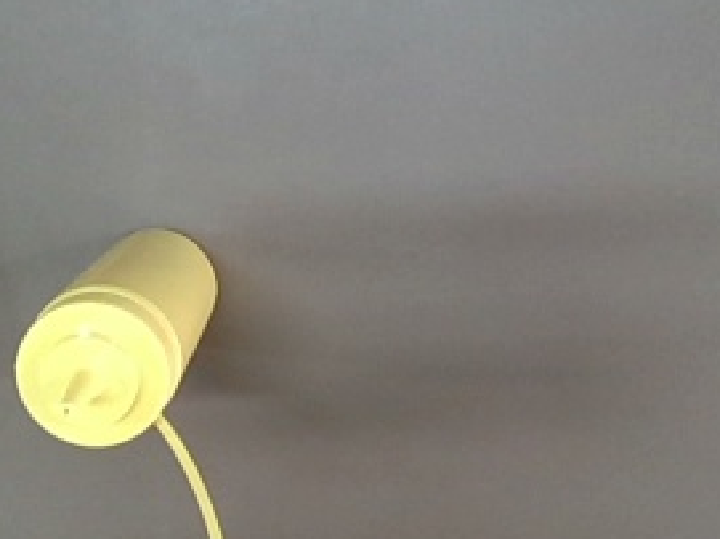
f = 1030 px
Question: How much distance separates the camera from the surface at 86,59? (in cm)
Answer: 54.4

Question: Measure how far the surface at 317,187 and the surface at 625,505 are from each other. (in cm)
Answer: 25.7

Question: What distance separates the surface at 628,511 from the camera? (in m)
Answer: 0.595

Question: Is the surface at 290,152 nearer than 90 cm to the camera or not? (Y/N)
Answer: Y

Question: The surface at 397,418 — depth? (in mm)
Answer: 584

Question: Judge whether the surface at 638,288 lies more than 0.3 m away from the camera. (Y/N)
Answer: Y

